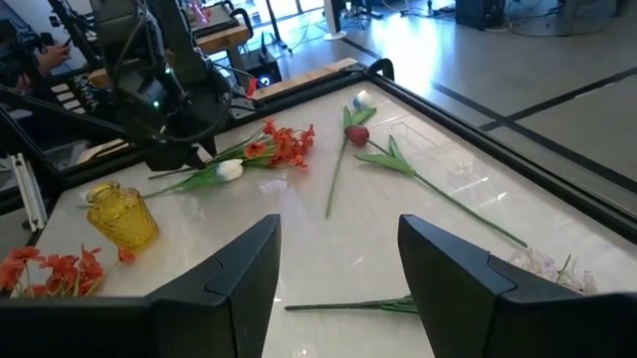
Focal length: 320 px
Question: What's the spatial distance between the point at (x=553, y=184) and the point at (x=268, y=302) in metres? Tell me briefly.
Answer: Straight line: 0.390 m.

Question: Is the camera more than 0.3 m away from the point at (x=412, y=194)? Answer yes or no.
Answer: yes

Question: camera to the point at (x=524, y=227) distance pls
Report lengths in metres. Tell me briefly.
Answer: Its depth is about 0.339 m.

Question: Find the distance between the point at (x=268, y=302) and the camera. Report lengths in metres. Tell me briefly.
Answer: It's about 0.085 m away.

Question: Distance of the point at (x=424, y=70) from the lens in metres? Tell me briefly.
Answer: The point at (x=424, y=70) sits about 2.480 m away.

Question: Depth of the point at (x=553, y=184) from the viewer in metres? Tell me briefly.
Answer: Looks like 0.359 m.

